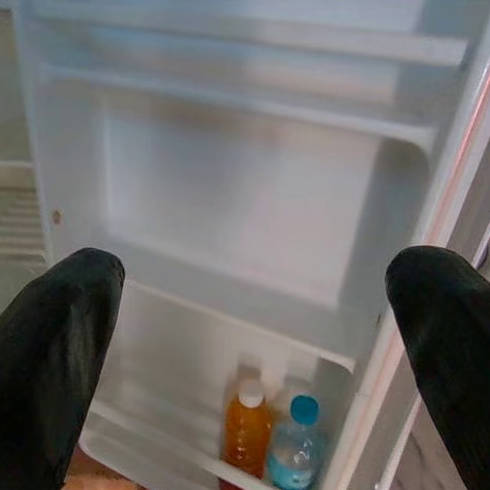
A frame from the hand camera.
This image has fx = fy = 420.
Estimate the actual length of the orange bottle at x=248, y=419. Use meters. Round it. 0.10 meters
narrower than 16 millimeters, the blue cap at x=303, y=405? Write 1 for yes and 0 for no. 0
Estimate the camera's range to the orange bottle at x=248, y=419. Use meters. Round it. 0.49 meters
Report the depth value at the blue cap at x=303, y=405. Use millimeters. 464 millimeters
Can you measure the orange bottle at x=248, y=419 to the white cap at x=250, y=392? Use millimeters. 30 millimeters
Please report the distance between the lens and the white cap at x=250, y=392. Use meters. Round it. 0.50 meters
